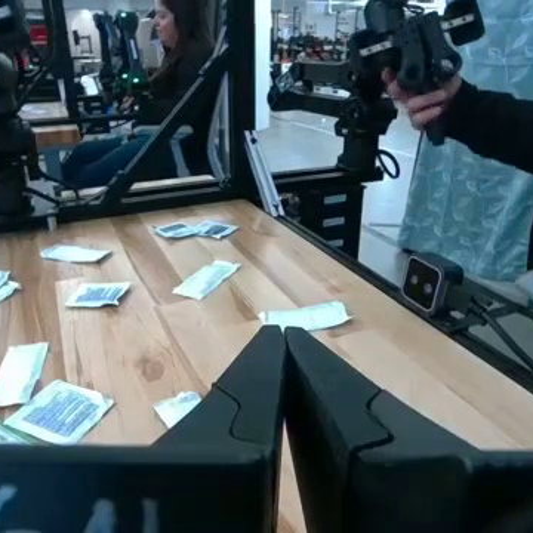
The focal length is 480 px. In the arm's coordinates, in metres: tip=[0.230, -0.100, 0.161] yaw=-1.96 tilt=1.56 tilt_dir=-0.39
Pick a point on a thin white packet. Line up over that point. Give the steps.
Thin white packet: at (67, 409)
Where the gripper would land: below the picture
Offset right in the picture ≈ -0.145 m
Offset up in the picture ≈ 0.193 m
Picture right, in the arm's axes = (cos(yaw), sin(yaw)) = (cos(-1.96), sin(-1.96)) = (-0.379, -0.925)
Picture up, in the arm's axes = (-sin(yaw), cos(yaw)) = (0.925, -0.379)
Move = offset right × picture right + offset up × picture up = -0.145 × (-0.379, -0.925) + 0.193 × (0.925, -0.379) = (0.233, 0.061) m
New position = tip + move = (0.230, -0.100) + (0.233, 0.061) = (0.463, -0.039) m
Distance to move = √(0.233² + 0.061²) = 0.241 m
Lined up before the move (within 0.02 m)? 0.241 ≥ 0.02, so no
